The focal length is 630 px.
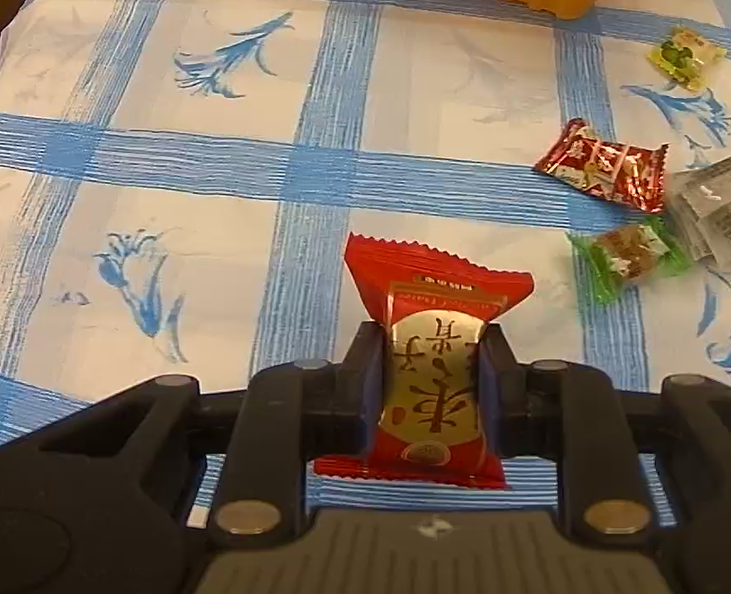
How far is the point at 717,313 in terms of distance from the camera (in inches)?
8.73

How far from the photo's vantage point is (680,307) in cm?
22.3

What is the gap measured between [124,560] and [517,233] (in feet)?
0.67

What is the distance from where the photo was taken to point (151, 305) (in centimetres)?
21.9

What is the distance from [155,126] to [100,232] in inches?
2.14

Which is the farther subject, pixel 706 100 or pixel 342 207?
pixel 706 100

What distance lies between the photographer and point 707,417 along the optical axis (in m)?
0.08

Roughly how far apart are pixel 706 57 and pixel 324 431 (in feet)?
0.93

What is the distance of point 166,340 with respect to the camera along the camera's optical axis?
213 mm

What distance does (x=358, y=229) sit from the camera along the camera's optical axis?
234 mm

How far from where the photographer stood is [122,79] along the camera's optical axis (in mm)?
263

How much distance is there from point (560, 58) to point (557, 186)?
0.08 metres

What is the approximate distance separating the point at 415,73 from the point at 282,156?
0.243 ft

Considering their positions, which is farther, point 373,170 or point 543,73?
point 543,73

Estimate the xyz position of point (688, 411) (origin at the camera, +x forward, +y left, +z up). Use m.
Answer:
(0.083, -0.046, -0.018)

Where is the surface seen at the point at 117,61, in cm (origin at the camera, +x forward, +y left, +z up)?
(26.8, 12.0, 10.6)

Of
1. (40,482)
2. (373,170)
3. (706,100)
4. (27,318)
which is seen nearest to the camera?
(40,482)

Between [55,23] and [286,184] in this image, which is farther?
[55,23]

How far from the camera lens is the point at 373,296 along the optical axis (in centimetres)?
15.4

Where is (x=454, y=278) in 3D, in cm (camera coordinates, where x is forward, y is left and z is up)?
(15.5, -2.2, 0.5)

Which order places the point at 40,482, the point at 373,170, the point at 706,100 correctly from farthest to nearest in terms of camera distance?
1. the point at 706,100
2. the point at 373,170
3. the point at 40,482

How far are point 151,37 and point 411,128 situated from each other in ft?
0.45

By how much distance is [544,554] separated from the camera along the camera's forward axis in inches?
2.30
